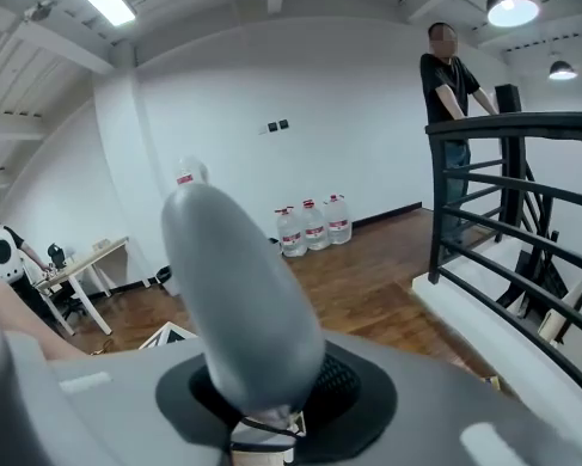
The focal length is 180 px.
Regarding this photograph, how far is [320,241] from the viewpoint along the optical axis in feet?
6.383

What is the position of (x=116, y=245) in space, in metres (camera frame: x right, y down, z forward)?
(-2.009, 0.138, 1.569)

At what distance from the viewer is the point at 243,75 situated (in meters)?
1.511

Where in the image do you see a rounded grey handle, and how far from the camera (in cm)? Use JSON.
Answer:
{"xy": [234, 292], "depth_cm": 6.4}

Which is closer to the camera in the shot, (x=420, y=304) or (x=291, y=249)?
(x=420, y=304)

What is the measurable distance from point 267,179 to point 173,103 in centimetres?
134.6

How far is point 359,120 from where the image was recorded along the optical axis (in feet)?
5.972

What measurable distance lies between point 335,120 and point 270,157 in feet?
2.737

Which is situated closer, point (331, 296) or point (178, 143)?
point (331, 296)

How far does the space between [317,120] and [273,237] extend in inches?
55.32

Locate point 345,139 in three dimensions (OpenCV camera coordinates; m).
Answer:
(0.625, -1.058, 1.875)

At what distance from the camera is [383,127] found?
187.3cm

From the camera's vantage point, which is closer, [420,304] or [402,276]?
[420,304]

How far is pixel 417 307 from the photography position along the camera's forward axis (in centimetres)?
92.1

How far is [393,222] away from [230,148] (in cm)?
209.4

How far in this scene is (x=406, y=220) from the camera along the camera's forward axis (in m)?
2.064

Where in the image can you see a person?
(448, 91)

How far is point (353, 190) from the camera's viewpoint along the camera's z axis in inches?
81.54

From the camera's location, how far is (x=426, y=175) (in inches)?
83.90
